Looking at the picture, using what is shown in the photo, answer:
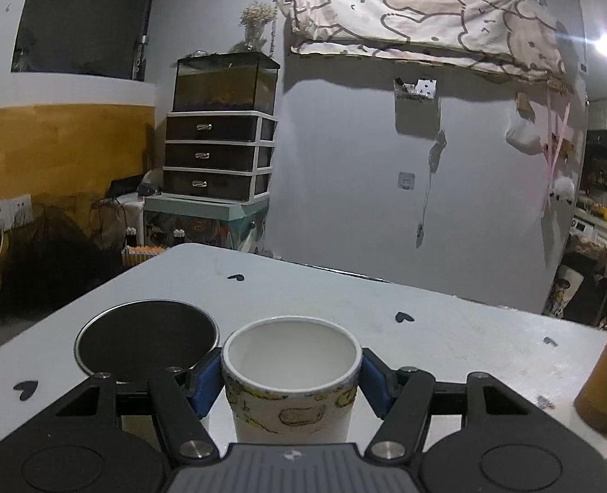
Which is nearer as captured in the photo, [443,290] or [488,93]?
[488,93]

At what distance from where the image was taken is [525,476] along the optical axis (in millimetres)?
42

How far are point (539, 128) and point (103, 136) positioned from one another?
1497 millimetres

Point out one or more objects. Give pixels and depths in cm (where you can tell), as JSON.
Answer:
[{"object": "upright dark-lined metal cup", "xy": [146, 340], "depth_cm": 18.5}, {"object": "white paper cup", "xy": [291, 379]}]

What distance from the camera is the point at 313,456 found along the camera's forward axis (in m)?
0.06

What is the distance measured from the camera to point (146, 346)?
0.18m

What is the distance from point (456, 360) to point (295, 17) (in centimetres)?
108.4

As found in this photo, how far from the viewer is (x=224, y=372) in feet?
0.38

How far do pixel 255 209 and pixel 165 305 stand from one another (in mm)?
887

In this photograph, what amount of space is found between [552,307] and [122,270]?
1.54 m

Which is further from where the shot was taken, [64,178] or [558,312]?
[558,312]

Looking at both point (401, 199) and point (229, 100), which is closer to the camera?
point (229, 100)

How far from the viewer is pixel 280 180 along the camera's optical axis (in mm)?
1147

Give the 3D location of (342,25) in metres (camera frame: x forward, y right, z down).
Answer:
(0.895, 0.134, -0.738)

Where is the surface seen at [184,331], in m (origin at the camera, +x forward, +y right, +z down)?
(0.189, -0.074, 0.052)

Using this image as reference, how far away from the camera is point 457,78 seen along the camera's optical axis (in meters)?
0.89

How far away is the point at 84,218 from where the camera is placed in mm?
894

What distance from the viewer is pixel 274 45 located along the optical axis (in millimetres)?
1007
